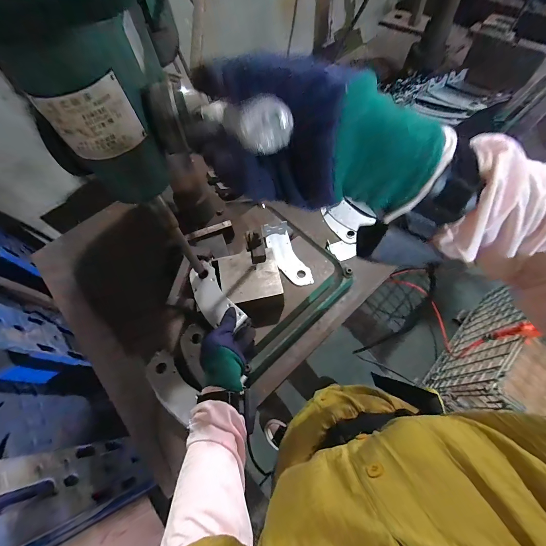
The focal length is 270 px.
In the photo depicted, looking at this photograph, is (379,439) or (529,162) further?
(379,439)

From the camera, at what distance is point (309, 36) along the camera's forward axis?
142.3cm

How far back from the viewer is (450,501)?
0.18m

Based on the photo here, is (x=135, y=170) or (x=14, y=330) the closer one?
(x=135, y=170)

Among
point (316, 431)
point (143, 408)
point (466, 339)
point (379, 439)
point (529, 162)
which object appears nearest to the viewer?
point (529, 162)

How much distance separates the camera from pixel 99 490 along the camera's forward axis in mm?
608

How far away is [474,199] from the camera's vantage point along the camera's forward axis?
0.18m

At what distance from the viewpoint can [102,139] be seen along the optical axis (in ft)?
0.83

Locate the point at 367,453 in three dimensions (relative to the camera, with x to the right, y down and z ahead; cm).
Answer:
(8.2, 15.8, 23.3)

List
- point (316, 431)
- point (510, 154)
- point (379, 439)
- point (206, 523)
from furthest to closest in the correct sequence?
point (316, 431), point (206, 523), point (379, 439), point (510, 154)

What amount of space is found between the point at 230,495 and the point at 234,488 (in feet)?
0.04

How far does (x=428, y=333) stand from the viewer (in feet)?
4.30

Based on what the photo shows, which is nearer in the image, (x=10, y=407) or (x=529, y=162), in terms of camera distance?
(x=529, y=162)

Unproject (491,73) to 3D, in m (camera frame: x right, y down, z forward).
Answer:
(0.644, -0.588, 0.790)

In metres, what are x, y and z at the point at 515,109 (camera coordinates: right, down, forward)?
(0.838, -0.564, 0.926)

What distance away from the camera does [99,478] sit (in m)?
0.62

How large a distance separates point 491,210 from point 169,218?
0.39m

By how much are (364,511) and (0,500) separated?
1.917 ft

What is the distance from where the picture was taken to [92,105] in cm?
22.7

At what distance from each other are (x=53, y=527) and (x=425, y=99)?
1.34 m

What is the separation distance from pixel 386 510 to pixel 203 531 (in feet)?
0.71

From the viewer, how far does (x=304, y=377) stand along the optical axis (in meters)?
1.30

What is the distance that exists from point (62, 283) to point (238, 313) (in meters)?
0.52
